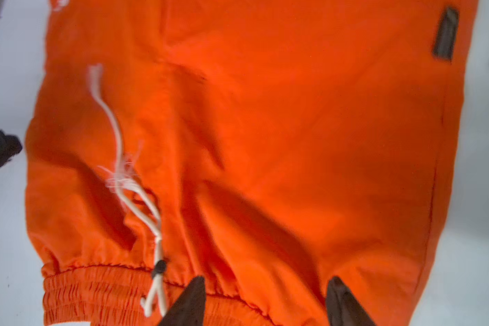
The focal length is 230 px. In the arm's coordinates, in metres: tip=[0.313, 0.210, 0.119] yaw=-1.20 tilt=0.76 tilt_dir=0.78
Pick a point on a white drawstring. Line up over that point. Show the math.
White drawstring: at (121, 178)
Where the gripper would land: (308, 249)
Offset right in the picture ≈ -0.204 m
Offset up in the picture ≈ 0.063 m
Picture right, in the arm's axes = (cos(yaw), sin(yaw)) = (cos(-1.20), sin(-1.20)) = (0.362, -0.932)
Picture up, in the arm's axes = (-sin(yaw), cos(yaw)) = (0.932, 0.362)
Move = offset right × picture right + offset up × picture up = -0.204 × (0.362, -0.932) + 0.063 × (0.932, 0.362) = (-0.015, 0.213) m
Target = tip + move = (0.313, 0.210) + (-0.015, 0.213) = (0.298, 0.423) m
Length of the move = √((-0.015)² + 0.213²) = 0.214 m
Lined up to begin with (within 0.02 m)? 0.214 ≥ 0.02, so no
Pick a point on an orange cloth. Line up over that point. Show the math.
Orange cloth: at (284, 101)
Where the gripper would land: (308, 249)
Offset right in the picture ≈ -0.016 m
Offset up in the picture ≈ 0.122 m
Picture right, in the arm's axes = (cos(yaw), sin(yaw)) = (cos(-1.20), sin(-1.20)) = (0.362, -0.932)
Picture up, in the arm's axes = (-sin(yaw), cos(yaw)) = (0.932, 0.362)
Move = offset right × picture right + offset up × picture up = -0.016 × (0.362, -0.932) + 0.122 × (0.932, 0.362) = (0.108, 0.059) m
Target = tip + move = (0.313, 0.210) + (0.108, 0.059) = (0.421, 0.269) m
Length of the move = √(0.108² + 0.059²) = 0.123 m
Lined up to begin with (within 0.02 m)? 0.123 ≥ 0.02, so no
